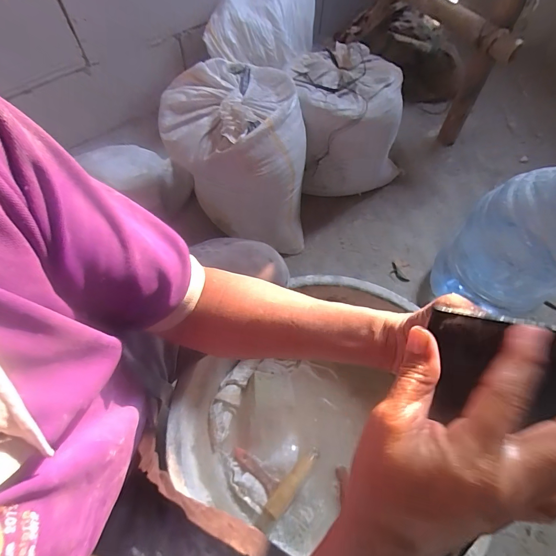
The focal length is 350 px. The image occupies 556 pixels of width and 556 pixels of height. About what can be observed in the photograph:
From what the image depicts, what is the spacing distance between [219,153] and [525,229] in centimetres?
58.9

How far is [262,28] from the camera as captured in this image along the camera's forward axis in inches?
37.46

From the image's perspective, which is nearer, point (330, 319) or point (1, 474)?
point (1, 474)

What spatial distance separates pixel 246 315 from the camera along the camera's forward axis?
0.359 metres

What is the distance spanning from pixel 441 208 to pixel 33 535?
1076 mm

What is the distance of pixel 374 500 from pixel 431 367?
8.2 cm

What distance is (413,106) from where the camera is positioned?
119.0 centimetres

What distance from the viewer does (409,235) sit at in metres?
0.980

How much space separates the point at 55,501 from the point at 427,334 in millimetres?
277

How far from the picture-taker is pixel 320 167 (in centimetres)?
90.5

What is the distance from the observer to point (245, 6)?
945mm

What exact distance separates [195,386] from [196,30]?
0.987m

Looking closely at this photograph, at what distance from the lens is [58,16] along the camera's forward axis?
811mm

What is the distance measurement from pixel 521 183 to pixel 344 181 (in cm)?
40.6

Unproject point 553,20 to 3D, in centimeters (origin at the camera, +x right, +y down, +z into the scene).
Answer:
(77.0, -72.0, 97.6)

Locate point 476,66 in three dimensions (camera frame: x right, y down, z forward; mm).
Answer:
(509, -541, 895)

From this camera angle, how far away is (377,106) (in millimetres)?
788

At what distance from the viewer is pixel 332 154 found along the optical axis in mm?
857

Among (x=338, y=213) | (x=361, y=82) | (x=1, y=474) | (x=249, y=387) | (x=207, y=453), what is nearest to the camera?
(x=1, y=474)

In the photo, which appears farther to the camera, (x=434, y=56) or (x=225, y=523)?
(x=434, y=56)

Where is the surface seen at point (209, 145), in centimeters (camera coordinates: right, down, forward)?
(-13.5, -25.9, 68.5)

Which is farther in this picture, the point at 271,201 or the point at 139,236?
the point at 271,201

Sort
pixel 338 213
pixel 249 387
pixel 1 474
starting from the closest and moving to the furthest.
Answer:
1. pixel 1 474
2. pixel 249 387
3. pixel 338 213
